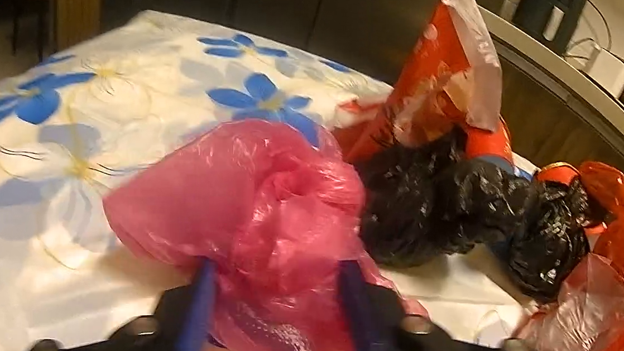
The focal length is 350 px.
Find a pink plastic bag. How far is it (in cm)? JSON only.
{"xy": [251, 198], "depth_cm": 10.5}
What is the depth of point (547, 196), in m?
0.179
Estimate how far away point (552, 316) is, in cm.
13.4
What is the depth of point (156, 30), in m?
0.366
